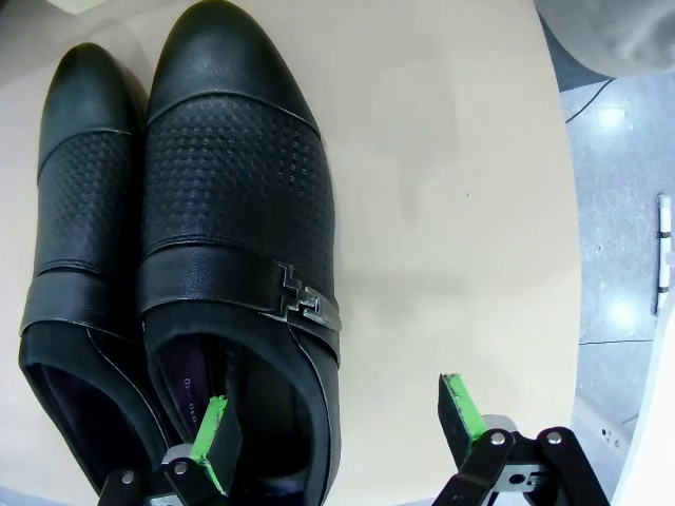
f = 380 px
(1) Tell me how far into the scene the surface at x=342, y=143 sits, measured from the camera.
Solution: Roughly 202 mm
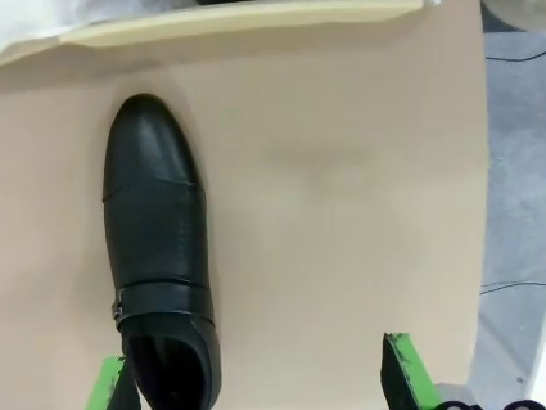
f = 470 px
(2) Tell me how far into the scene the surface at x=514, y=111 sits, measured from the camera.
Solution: Roughly 1121 mm
